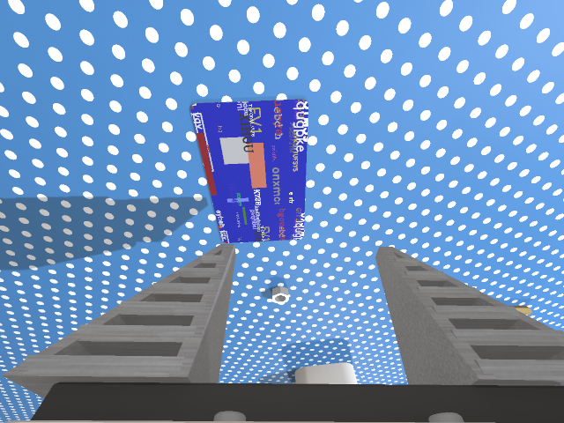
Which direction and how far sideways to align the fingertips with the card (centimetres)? The lateral shift required before the jaws line up with the card is 2.3 cm left.
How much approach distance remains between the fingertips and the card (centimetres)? The remaining forward travel before the fingers are even with the card is 5.7 cm.
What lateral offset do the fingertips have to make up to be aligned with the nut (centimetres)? Relative to the jaws, the side-to-side position of the nut is 1.0 cm left.
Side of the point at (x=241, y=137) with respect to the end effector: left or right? Relative to the end effector, the point at (x=241, y=137) falls on the left.
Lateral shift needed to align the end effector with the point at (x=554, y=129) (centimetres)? Measured left/right from the fingertips, the point at (x=554, y=129) sits 13.3 cm right.
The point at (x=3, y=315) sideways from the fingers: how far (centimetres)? Measured sideways from the fingers, the position of the point at (x=3, y=315) is 23.6 cm left.
